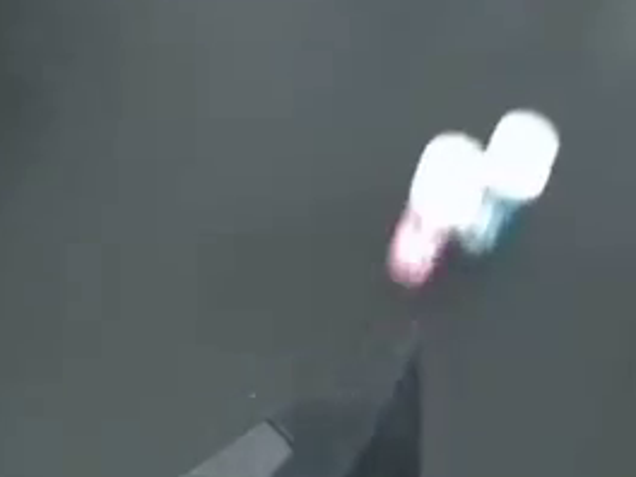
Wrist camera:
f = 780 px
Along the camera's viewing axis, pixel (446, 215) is 0.292m out.
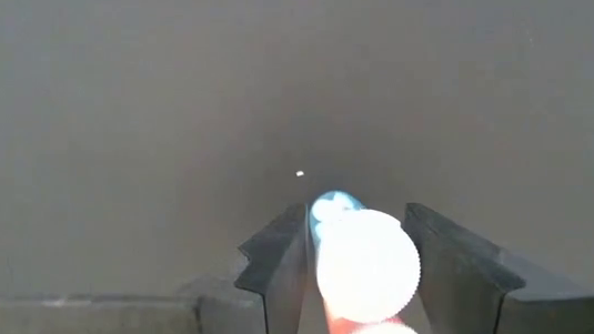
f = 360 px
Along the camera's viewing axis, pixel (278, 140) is 0.151m out.
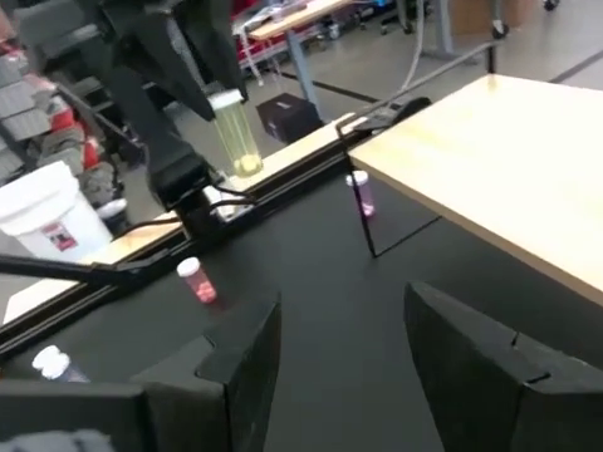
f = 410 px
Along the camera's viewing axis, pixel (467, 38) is 3.305m out.
